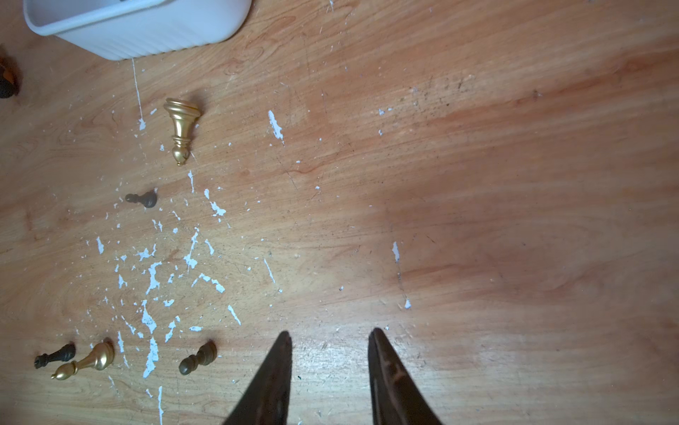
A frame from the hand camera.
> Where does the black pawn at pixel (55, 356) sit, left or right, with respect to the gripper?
left
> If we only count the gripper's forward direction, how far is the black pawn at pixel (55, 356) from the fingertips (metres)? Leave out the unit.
0.104
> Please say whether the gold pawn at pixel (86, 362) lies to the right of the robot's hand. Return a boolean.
False
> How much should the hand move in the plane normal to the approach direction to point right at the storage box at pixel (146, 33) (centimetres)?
17.2 left / 12.3 up
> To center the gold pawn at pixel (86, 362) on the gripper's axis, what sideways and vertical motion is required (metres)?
0.250 left / 0.150 down
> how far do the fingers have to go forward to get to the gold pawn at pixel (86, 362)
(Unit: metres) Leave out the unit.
0.085
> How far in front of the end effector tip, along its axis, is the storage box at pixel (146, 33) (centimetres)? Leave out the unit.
19.7
